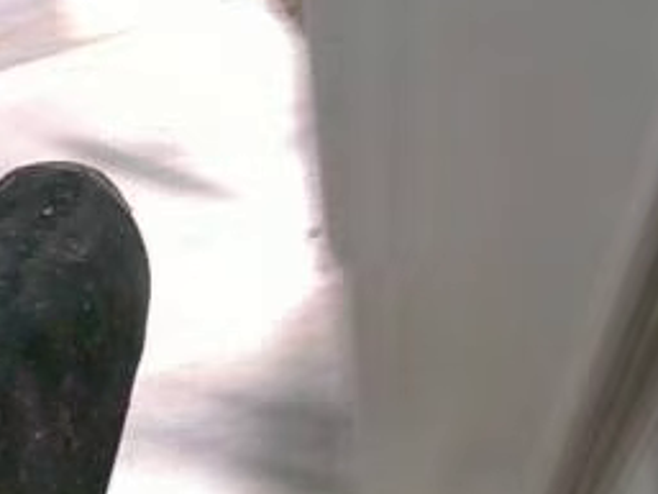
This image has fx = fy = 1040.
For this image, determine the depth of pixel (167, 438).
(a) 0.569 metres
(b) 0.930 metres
(b)
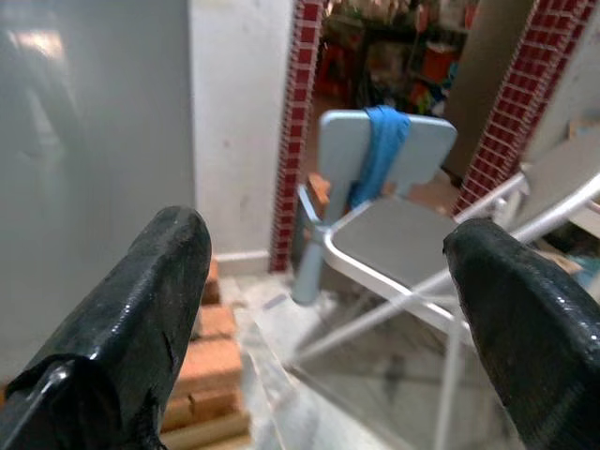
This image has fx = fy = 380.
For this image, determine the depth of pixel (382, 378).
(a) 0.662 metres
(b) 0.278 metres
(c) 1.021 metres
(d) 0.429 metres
(c)
